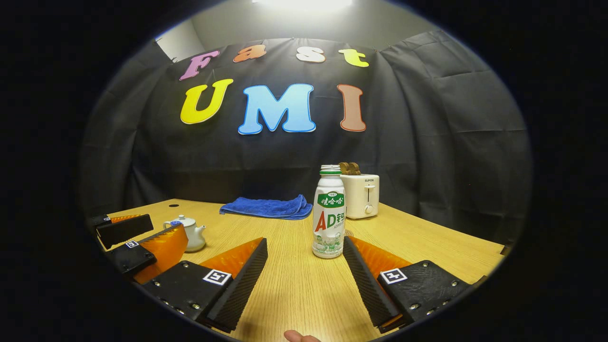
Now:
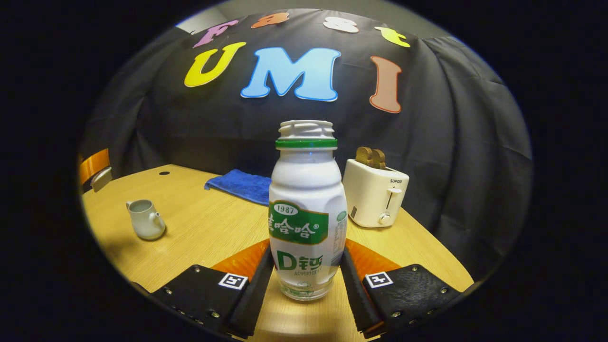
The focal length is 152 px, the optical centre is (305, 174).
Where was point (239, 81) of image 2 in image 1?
[234, 119]
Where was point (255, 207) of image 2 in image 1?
[269, 220]
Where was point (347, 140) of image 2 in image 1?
[329, 160]
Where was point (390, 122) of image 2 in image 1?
[359, 139]
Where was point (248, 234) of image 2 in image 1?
[273, 239]
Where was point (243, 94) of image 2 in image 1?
[240, 131]
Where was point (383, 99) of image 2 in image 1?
[351, 122]
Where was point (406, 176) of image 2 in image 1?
[377, 176]
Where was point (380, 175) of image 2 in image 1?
[356, 178]
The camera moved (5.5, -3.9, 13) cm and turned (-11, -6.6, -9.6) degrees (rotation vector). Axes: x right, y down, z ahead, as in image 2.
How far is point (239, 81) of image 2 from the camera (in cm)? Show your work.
Match in image 1: (234, 119)
Lens distortion: too large to triangulate
Estimated depth ≈ 45.0 cm
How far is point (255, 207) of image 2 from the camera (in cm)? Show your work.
Match in image 1: (269, 220)
Lens distortion: too large to triangulate
Estimated depth ≈ 39.1 cm
